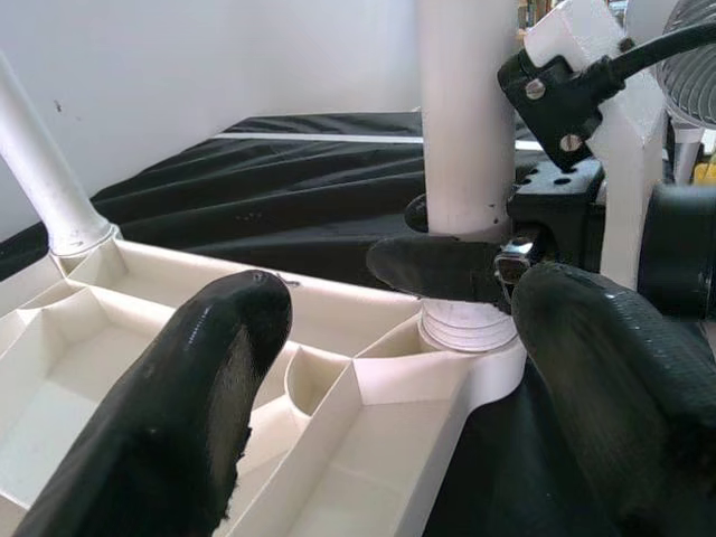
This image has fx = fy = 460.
- Distance from the surface at <480, 104> to the surface at <20, 431>?
- 327 millimeters
- Distance from the surface at <424, 463> to the surface at <63, 168>?
- 318 millimeters
- Distance from the surface at <481, 300> to the surface at <453, 138>?
- 66 millimeters
- Need depth of the surface at <20, 431> from the camera.
- 290 millimeters
- How far does the surface at <424, 463> lie from the point of view of this shot?
- 217 millimeters
- Camera-wise, the surface at <600, 152> or the surface at <481, 300>, which is closer?
- the surface at <600, 152>
- Judging by depth only, is the surface at <480, 104> nearer to the viewer than the surface at <63, 168>? Answer yes or no.
- yes
